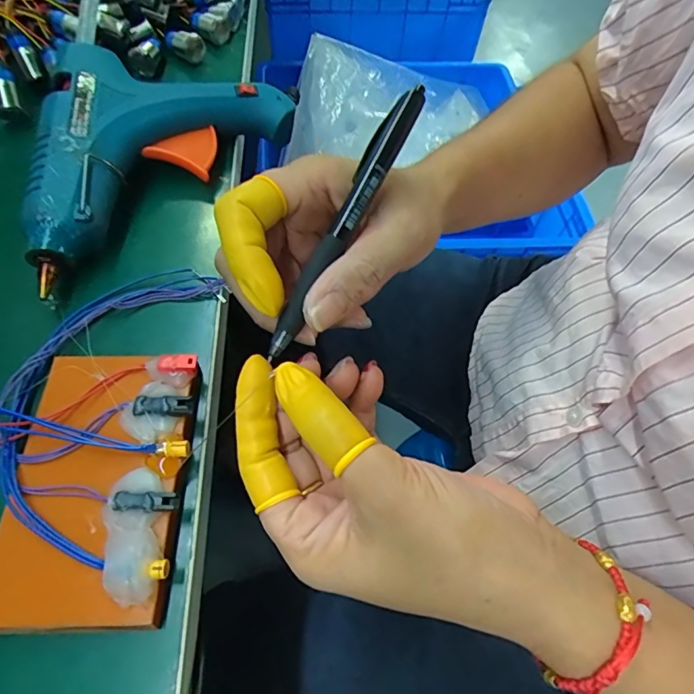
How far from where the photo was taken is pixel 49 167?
0.883ft

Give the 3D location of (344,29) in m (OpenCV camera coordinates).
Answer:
(-0.006, -0.698, 1.038)

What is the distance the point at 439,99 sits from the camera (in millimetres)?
812

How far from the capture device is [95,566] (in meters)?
0.191

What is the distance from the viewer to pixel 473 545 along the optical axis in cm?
16.5

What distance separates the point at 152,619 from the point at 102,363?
0.401ft

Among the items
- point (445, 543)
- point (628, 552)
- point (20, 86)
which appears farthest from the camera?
point (20, 86)

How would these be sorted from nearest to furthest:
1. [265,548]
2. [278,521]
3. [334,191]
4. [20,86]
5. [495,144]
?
[278,521] < [334,191] < [495,144] < [20,86] < [265,548]

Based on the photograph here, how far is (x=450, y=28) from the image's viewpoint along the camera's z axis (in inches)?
41.95

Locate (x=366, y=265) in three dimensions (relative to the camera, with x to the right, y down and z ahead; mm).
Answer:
(8, -34, 199)

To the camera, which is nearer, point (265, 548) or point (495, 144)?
point (495, 144)

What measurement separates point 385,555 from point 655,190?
0.669ft

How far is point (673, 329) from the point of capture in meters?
0.202

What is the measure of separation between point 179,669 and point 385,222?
0.672 feet

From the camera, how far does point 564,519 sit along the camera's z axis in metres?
0.313

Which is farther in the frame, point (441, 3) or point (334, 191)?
point (441, 3)

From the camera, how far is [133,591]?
7.31 inches

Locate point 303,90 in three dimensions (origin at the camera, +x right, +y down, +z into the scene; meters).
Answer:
(-0.067, -0.392, 0.722)

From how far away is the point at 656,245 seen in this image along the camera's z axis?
8.69 inches

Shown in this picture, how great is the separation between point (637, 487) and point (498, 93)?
2.475ft

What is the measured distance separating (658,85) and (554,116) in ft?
0.202

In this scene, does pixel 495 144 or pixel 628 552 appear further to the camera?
pixel 495 144

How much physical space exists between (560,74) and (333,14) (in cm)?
85.9
